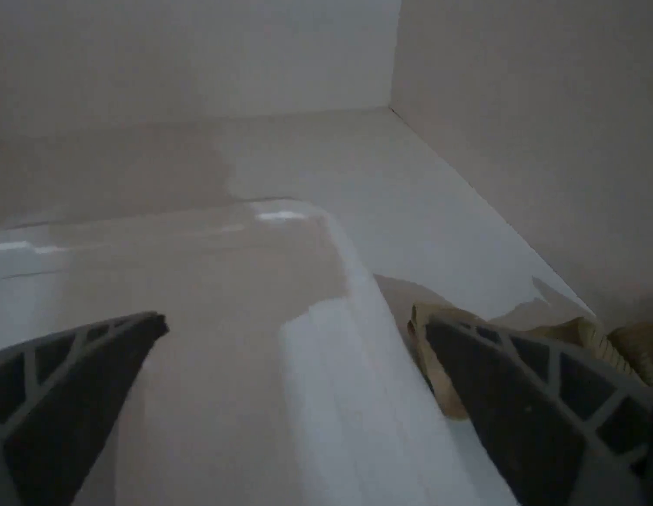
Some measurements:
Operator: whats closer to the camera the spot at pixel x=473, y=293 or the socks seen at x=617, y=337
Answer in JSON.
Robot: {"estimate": "socks seen at x=617, y=337"}
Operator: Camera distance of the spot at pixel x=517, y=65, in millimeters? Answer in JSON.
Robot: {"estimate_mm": 307}
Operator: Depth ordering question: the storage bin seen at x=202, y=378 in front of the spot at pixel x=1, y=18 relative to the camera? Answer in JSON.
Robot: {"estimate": true}
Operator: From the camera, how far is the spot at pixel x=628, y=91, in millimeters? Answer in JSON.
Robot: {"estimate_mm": 222}
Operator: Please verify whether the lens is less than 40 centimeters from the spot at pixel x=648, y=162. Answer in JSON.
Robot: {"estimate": true}
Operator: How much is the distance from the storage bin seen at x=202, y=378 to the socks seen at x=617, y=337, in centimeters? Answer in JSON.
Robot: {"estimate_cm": 23.3}
